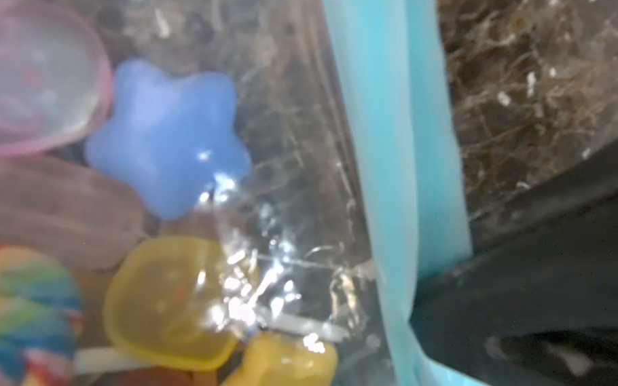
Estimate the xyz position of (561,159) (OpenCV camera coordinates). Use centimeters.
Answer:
(6.1, -0.7, 10.1)

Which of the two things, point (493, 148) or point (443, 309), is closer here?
point (443, 309)

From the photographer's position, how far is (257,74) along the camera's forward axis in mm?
86

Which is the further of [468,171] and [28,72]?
[468,171]

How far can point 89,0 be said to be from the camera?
0.079m

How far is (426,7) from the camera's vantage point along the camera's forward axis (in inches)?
3.30

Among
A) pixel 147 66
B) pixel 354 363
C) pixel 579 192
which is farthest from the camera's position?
pixel 354 363

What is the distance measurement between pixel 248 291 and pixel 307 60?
4.2 cm

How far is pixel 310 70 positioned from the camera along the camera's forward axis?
8.7cm

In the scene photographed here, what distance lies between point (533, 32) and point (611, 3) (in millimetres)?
22

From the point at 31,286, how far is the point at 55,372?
12mm

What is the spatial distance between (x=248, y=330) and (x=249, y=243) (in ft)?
0.049

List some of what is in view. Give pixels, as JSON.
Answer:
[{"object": "blue zip strip", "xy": [379, 50]}]

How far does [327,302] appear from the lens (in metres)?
0.100

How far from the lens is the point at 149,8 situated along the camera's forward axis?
8.1 cm

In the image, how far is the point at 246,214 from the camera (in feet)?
0.300

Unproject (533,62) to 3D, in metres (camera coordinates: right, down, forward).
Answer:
(0.050, -0.027, 0.093)

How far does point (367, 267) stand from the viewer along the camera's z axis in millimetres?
99
